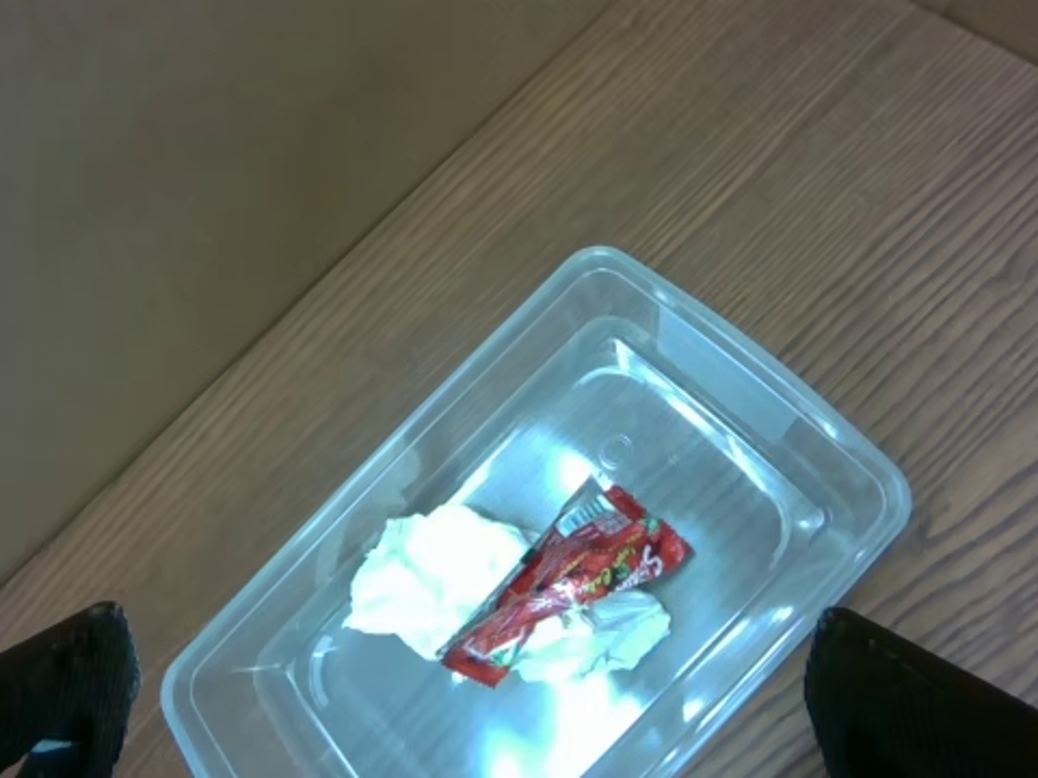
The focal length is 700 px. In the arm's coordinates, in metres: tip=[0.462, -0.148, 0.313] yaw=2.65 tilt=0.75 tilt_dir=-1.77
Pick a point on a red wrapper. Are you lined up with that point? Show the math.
Red wrapper: pixel (610, 547)
Where the gripper would land if lowered vertically: (611, 605)
Gap right in the picture ≈ 0.001 m
Gap up in the picture ≈ 0.028 m
Picture right, in the arm's axes = (cos(yaw), sin(yaw)) = (cos(2.65), sin(2.65)) = (-0.882, 0.472)
Picture up, in the arm's axes = (-sin(yaw), cos(yaw)) = (-0.472, -0.882)
Move = gap right × picture right + gap up × picture up = 0.001 × (-0.882, 0.472) + 0.028 × (-0.472, -0.882) = (-0.014, -0.024) m
New position = tip + move = (0.462, -0.148) + (-0.014, -0.024) = (0.448, -0.172) m
Distance to move = √((-0.014)² + (-0.024)²) = 0.028 m
Lined up (within 0.02 m)? 0.028 ≥ 0.02, so no
